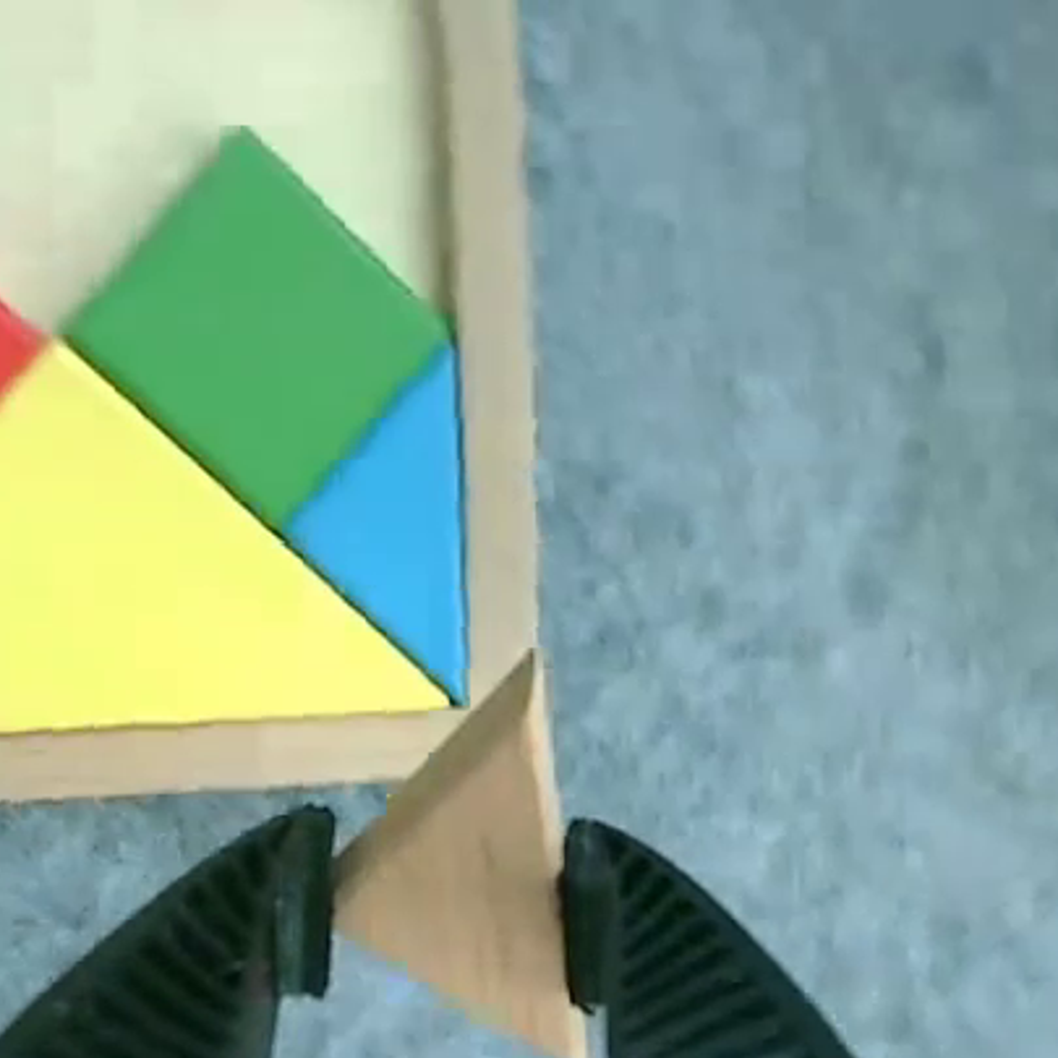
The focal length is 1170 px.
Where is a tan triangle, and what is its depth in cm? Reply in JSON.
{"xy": [474, 839], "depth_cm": 11.1}
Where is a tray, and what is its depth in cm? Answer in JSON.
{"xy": [487, 393], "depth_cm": 15.9}
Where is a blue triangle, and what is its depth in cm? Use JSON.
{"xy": [398, 526], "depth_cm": 15.9}
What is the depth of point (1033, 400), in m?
0.18
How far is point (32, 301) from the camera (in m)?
0.15
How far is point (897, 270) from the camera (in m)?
0.18
